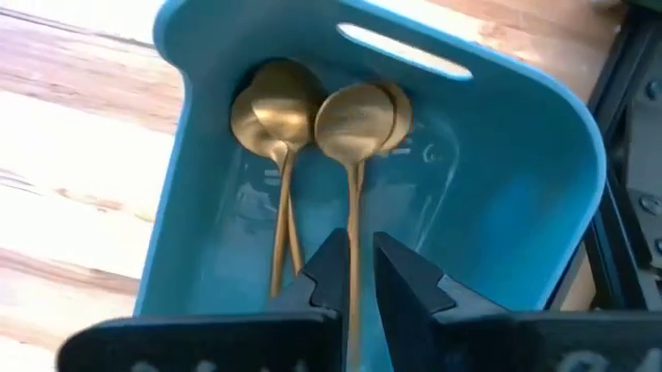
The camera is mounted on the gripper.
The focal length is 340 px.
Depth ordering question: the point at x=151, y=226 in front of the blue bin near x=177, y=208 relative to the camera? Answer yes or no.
no
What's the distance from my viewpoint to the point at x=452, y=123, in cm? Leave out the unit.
16.7
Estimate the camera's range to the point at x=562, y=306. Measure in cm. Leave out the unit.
20.5
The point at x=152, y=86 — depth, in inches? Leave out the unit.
6.7
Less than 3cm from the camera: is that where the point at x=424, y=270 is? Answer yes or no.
no
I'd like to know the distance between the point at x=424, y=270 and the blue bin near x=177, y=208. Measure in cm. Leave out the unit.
11.2
